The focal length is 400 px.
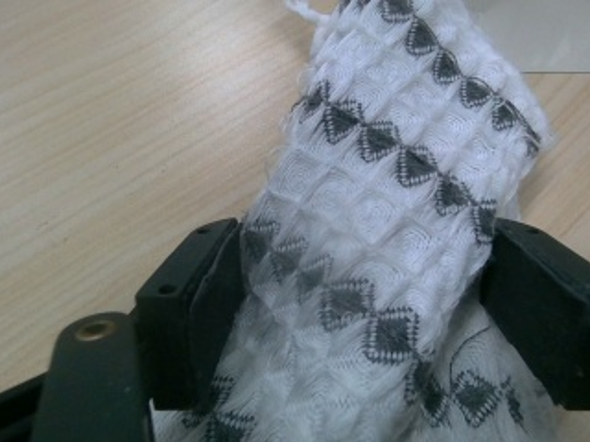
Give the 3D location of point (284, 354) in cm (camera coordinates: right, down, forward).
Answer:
(-0.2, 2.7, 8.1)

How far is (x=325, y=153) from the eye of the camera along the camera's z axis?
9.2 centimetres

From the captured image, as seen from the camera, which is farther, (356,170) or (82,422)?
(356,170)

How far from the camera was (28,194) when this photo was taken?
5.74 inches

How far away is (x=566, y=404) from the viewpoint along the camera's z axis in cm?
6.6

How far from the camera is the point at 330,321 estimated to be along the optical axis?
79 mm

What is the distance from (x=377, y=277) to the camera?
7.9 cm

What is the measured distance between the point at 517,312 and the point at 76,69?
192mm

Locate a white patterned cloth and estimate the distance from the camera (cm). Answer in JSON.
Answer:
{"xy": [393, 205], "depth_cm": 8.4}

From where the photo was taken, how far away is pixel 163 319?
0.226 ft

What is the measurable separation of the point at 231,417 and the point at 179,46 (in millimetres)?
156

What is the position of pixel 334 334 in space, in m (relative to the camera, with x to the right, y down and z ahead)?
(0.008, 0.022, 0.077)

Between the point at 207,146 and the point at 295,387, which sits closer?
the point at 295,387

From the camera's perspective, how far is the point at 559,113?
135 mm

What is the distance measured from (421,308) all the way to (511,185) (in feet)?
0.132

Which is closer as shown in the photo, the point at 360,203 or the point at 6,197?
the point at 360,203

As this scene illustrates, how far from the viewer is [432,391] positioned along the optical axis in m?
0.081

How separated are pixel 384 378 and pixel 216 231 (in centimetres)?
4.7
